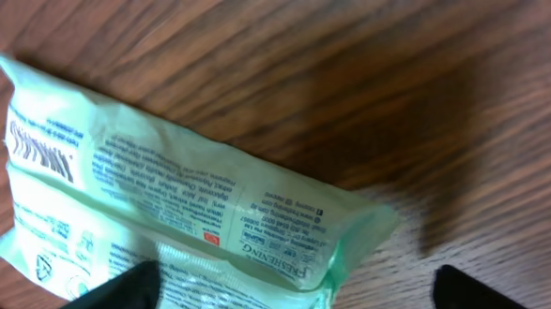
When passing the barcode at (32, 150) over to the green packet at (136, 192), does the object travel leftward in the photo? No.
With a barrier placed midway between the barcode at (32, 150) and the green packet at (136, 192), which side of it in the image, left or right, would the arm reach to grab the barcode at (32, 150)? Left.
